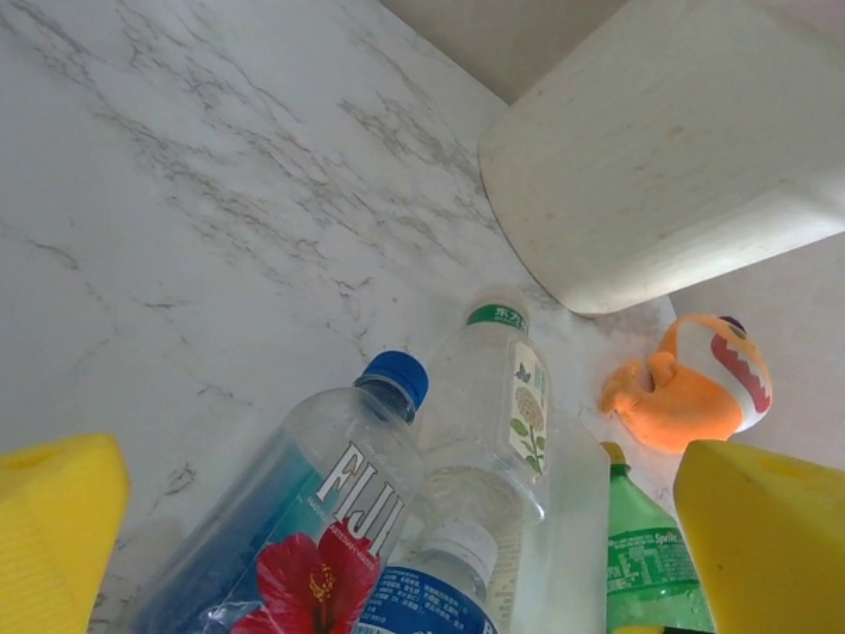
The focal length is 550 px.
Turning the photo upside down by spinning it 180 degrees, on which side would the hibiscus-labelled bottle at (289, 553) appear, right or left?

right

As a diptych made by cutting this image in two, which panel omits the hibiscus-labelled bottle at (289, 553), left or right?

right

